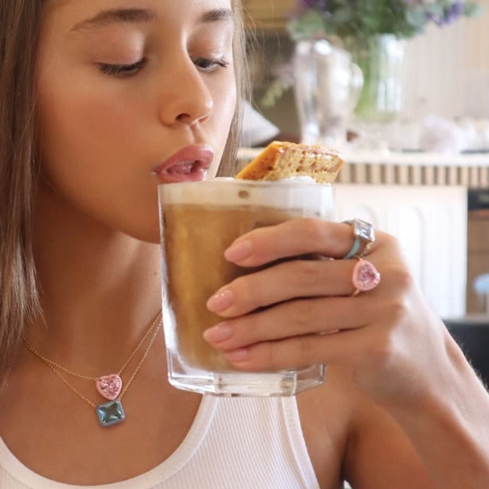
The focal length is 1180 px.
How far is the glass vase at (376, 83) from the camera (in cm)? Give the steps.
Endpoints: (379, 35), (379, 121)
Real span ~ 25.9 cm
Apparent span = 121 - 35 = 86 px
Distance from the camera = focal length * real span / apparent span = 1180 * 25.9 / 86 = 355.4 cm
